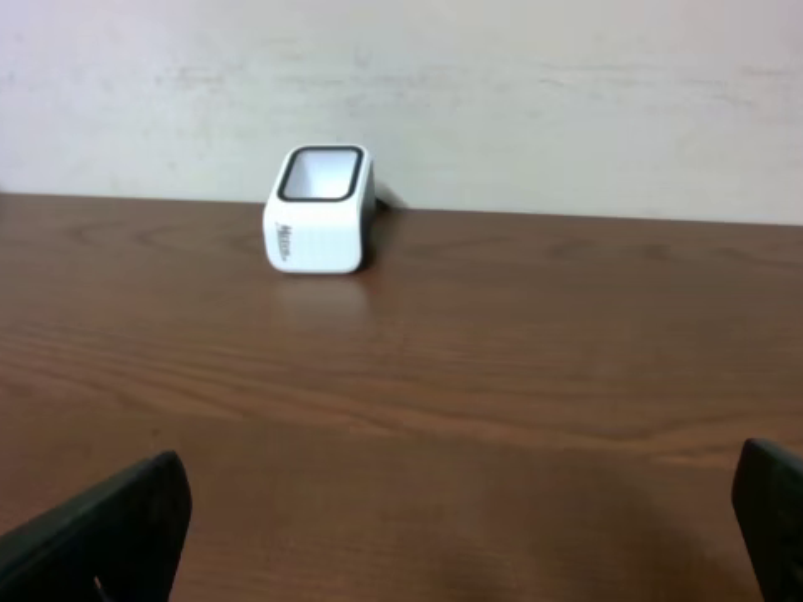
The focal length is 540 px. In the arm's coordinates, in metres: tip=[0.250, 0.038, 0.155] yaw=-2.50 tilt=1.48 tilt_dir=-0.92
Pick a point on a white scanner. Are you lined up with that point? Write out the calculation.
White scanner: at (320, 211)
Spot straight below the gripper: below the picture
Error right in the picture ≈ -0.119 m
Error up in the picture ≈ 0.371 m
Picture right, in the arm's axes = (cos(yaw), sin(yaw)) = (cos(-2.50), sin(-2.50)) = (-0.801, -0.598)
Picture up, in the arm's axes = (-sin(yaw), cos(yaw)) = (0.598, -0.801)
Move = error right × picture right + error up × picture up = -0.119 × (-0.801, -0.598) + 0.371 × (0.598, -0.801) = (0.317, -0.226) m
Target = tip + move = (0.250, 0.038) + (0.317, -0.226) = (0.567, -0.188) m
Length of the move = √(0.317² + (-0.226)²) = 0.389 m
Lined up (within 0.02 m)? 0.389 ≥ 0.02, so no
